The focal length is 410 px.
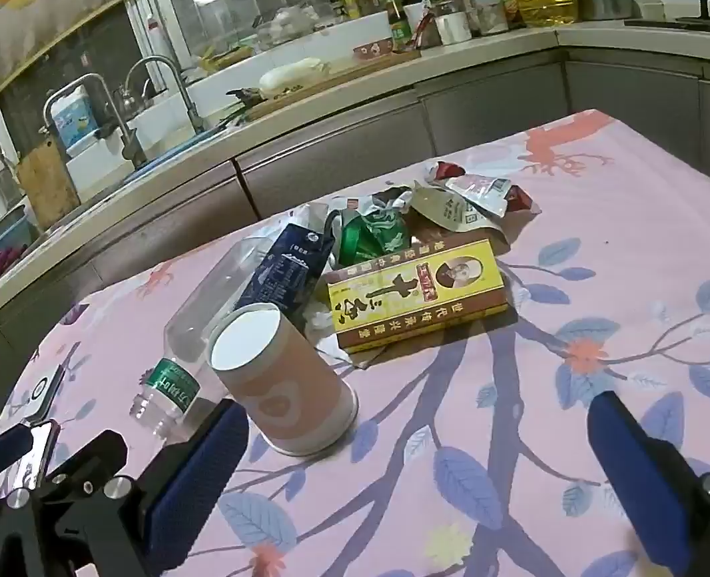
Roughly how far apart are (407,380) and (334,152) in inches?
23.56

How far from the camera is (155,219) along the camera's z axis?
739 millimetres

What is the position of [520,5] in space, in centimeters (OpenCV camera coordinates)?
(43.2, -80.3, 87.9)

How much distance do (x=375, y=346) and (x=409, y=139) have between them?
23.77 inches

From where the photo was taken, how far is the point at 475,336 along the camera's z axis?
0.887 feet

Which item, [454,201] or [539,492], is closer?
[539,492]

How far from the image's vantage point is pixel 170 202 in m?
0.73

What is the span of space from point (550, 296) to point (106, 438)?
0.942 feet

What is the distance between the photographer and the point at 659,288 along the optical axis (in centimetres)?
22.8

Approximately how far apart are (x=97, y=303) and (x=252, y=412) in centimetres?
61.7

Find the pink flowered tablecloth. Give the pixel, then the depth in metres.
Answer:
(645, 246), 0.262 metres

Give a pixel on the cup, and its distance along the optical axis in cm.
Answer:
(286, 379), 22.3 cm

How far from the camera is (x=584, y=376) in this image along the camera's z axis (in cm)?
21.2

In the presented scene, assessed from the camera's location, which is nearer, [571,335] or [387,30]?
[571,335]

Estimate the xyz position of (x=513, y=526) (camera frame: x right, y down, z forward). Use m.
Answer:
(0.075, 0.120, 0.167)

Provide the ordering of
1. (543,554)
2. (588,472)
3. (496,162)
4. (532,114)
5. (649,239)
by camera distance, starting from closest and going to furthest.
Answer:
1. (543,554)
2. (588,472)
3. (649,239)
4. (496,162)
5. (532,114)

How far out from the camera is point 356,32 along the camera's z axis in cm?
109.1

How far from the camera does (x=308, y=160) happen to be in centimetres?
76.0

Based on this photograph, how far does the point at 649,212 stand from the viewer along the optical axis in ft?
0.94
